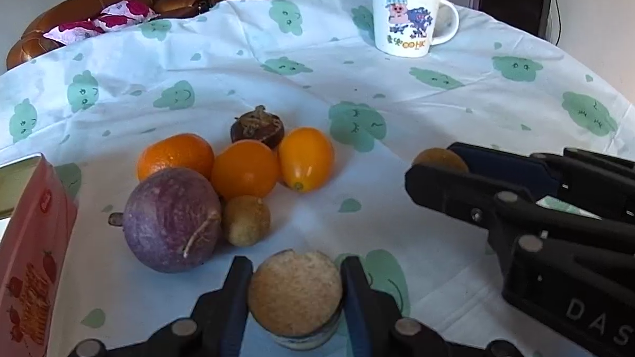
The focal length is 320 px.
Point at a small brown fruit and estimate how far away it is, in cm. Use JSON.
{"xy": [245, 221], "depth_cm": 15.3}
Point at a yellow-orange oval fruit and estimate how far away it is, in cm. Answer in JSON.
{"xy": [306, 159], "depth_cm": 18.1}
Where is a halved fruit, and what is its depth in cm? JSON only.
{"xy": [294, 294], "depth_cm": 10.4}
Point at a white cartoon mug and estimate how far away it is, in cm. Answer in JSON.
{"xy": [406, 16], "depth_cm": 33.9}
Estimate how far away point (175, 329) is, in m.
0.076
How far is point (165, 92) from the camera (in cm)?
32.1
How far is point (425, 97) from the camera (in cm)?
28.5
